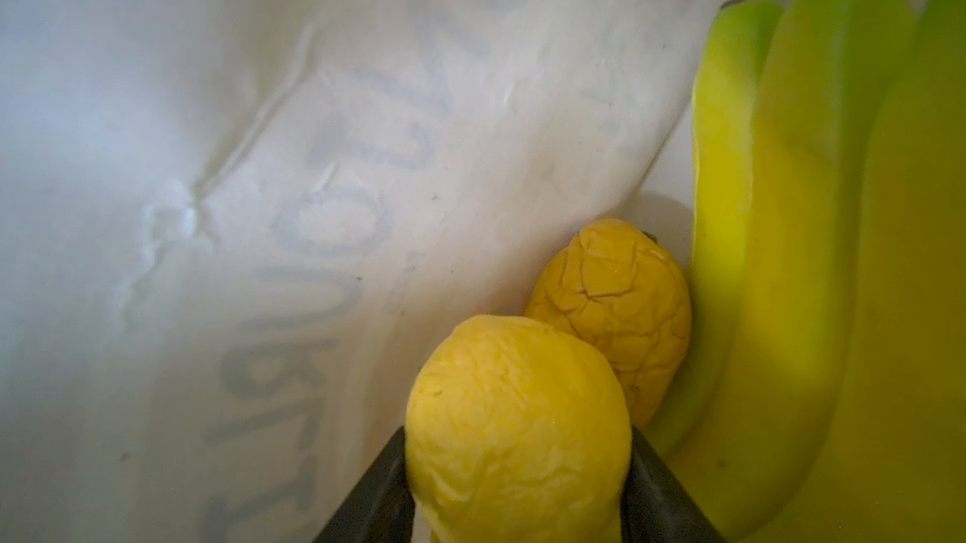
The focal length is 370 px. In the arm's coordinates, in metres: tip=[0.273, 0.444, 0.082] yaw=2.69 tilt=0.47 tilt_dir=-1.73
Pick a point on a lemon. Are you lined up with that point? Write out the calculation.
Lemon: pixel (508, 395)
Where the gripper would land: (510, 445)
Offset right in the image ~ 0.003 m
Offset up in the image ~ 0.021 m
Image right, in the arm's axes = (cos(yaw), sin(yaw)) = (cos(2.69), sin(2.69)) = (-0.900, 0.436)
Image up, in the arm's axes = (-sin(yaw), cos(yaw)) = (-0.436, -0.900)
Move = offset right * image right + offset up * image up = 0.003 * (-0.900, 0.436) + 0.021 * (-0.436, -0.900) = (-0.012, -0.018) m
Target = tip + move = (0.273, 0.444) + (-0.012, -0.018) = (0.261, 0.426) m
Length of the move = sqrt((-0.012)**2 + (-0.018)**2) = 0.022 m
Lined up (within 0.02 m)? 0.022 >= 0.02, so no
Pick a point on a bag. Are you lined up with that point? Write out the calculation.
Bag: pixel (262, 143)
Where the gripper would land: (510, 445)
Offset right in the image ~ -0.035 m
Offset up in the image ~ 0.065 m
Image right, in the arm's axes = (cos(yaw), sin(yaw)) = (cos(2.69), sin(2.69)) = (-0.900, 0.436)
Image up, in the arm's axes = (-sin(yaw), cos(yaw)) = (-0.436, -0.900)
Move = offset right * image right + offset up * image up = -0.035 * (-0.900, 0.436) + 0.065 * (-0.436, -0.900) = (0.003, -0.074) m
Target = tip + move = (0.273, 0.444) + (0.003, -0.074) = (0.276, 0.370) m
Length of the move = sqrt(0.003**2 + (-0.074)**2) = 0.074 m
Lined up (within 0.02 m)? 0.074 >= 0.02, so no
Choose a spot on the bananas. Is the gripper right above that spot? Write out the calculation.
Bananas: pixel (812, 200)
Where the gripper would land: (510, 445)
Offset right in the image ~ 0.066 m
Offset up in the image ~ 0.057 m
Image right, in the arm's axes = (cos(yaw), sin(yaw)) = (cos(2.69), sin(2.69)) = (-0.900, 0.436)
Image up, in the arm's axes = (-sin(yaw), cos(yaw)) = (-0.436, -0.900)
Move = offset right * image right + offset up * image up = 0.066 * (-0.900, 0.436) + 0.057 * (-0.436, -0.900) = (-0.084, -0.023) m
Target = tip + move = (0.273, 0.444) + (-0.084, -0.023) = (0.189, 0.421) m
Length of the move = sqrt((-0.084)**2 + (-0.023)**2) = 0.087 m
Lined up (within 0.02 m)? 0.087 >= 0.02, so no
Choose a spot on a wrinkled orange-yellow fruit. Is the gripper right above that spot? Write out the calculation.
Wrinkled orange-yellow fruit: pixel (615, 312)
Where the gripper would land: (510, 445)
Offset right in the image ~ 0.027 m
Offset up in the image ~ 0.031 m
Image right, in the arm's axes = (cos(yaw), sin(yaw)) = (cos(2.69), sin(2.69)) = (-0.900, 0.436)
Image up, in the arm's axes = (-sin(yaw), cos(yaw)) = (-0.436, -0.900)
Move = offset right * image right + offset up * image up = 0.027 * (-0.900, 0.436) + 0.031 * (-0.436, -0.900) = (-0.038, -0.016) m
Target = tip + move = (0.273, 0.444) + (-0.038, -0.016) = (0.235, 0.428) m
Length of the move = sqrt((-0.038)**2 + (-0.016)**2) = 0.041 m
Lined up (within 0.02 m)? 0.041 >= 0.02, so no
